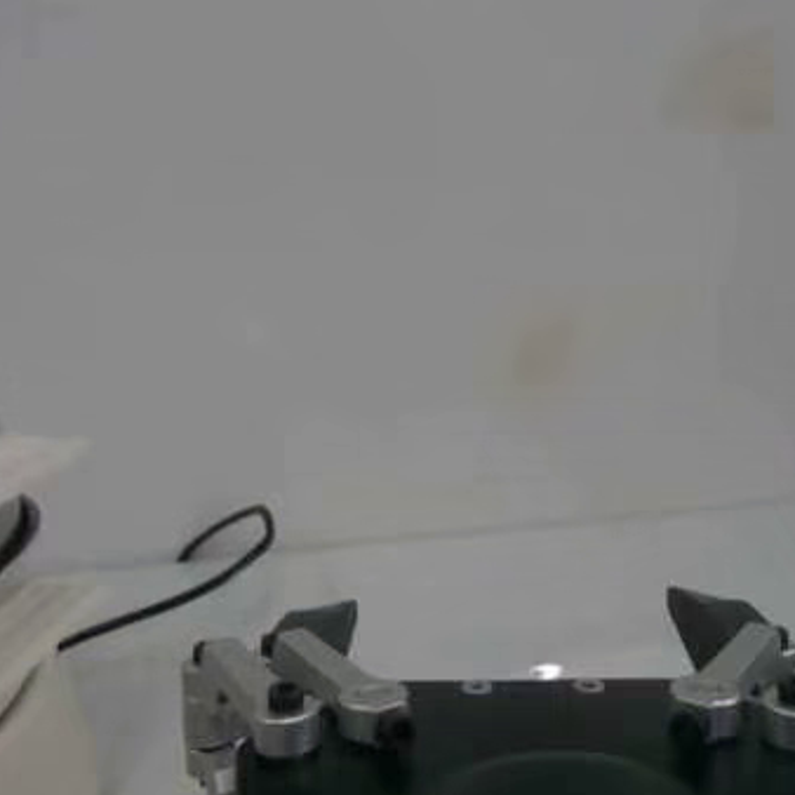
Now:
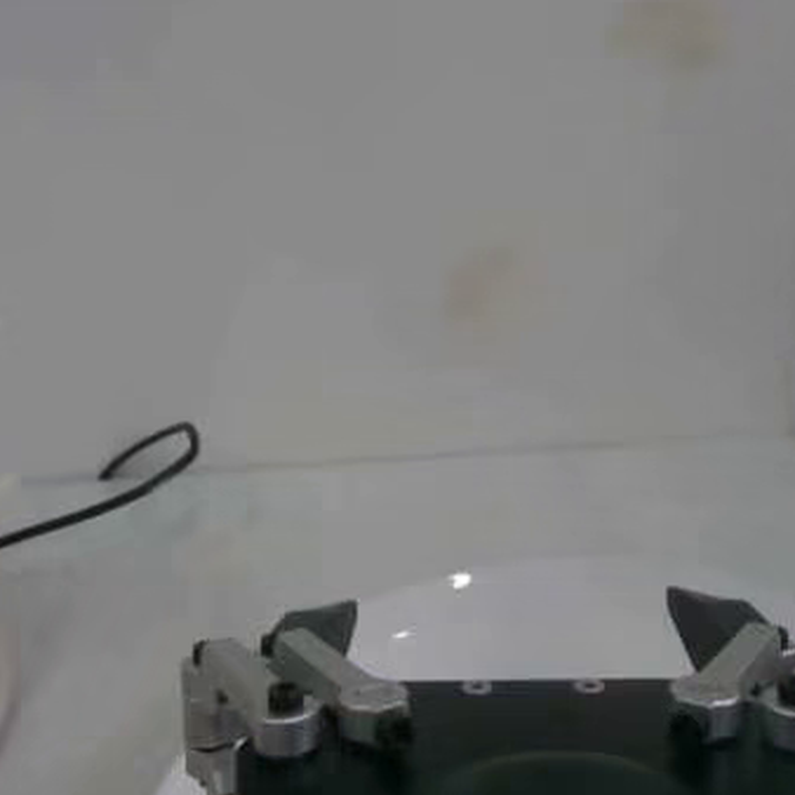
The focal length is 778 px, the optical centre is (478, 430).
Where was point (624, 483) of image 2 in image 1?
[703, 556]
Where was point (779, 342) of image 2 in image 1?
out of view
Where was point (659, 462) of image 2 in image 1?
[739, 531]
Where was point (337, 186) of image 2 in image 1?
[402, 269]
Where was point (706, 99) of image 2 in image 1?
[770, 163]
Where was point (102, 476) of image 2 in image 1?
[181, 558]
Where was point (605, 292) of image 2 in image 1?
[674, 360]
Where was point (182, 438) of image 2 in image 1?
[256, 521]
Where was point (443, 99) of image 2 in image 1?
[503, 180]
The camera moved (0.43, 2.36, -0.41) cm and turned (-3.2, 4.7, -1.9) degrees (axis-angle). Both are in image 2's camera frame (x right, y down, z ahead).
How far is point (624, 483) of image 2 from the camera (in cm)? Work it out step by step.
Match in image 1: (703, 556)
Lens distortion: small
With the camera's turn undone = (703, 556) rotated by (3.2, -4.7, 1.9) degrees = (630, 516)
Parallax in y = 516 − 483 = 33 px
Pixels from centre = 516 − 430 = 86 px
Depth = (focal length × move down − pixels from centre × move ahead) / parallax = (778 × 2.36 − 86 × (-0.41)) / 33 = (1836.08 − (-35.26)) / 33 = 1871.34 / 33 = 56.7 cm
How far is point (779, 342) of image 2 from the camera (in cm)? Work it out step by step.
Match in image 1: out of view, so can't triangulate
Depth ≈ 61.7 cm
